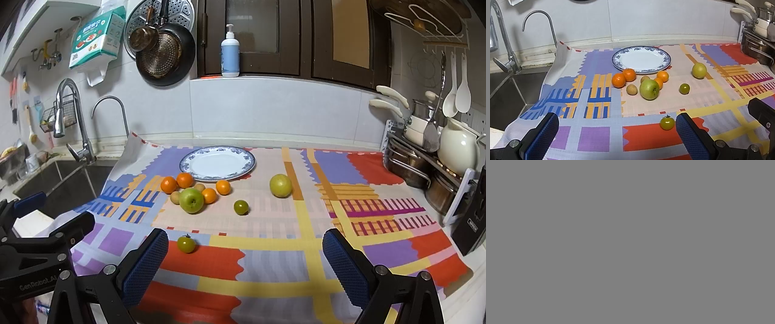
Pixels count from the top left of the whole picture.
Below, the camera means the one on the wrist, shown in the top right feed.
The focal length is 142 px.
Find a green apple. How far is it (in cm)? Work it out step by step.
Pixel: (649, 89)
Edge pixels: (649, 79), (649, 100)
Size in the image = 100 - 79 = 21 px
True size ≈ 5.1 cm
Depth = focal length * true size / size in the image = 142 * 5.1 / 21 = 34.5 cm
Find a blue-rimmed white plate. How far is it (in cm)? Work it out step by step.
Pixel: (641, 59)
Edge pixels: (611, 61), (671, 59)
Size in the image = sqrt((671 - 611)^2 + (61 - 59)^2) = 60 px
True size ≈ 21.7 cm
Depth = focal length * true size / size in the image = 142 * 21.7 / 60 = 51.4 cm
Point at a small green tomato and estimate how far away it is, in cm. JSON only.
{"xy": [684, 88], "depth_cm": 33.8}
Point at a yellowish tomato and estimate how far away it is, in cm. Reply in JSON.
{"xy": [667, 122], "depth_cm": 25.3}
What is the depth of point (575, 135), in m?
0.267
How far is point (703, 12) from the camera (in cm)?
53.2
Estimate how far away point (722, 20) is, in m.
0.541
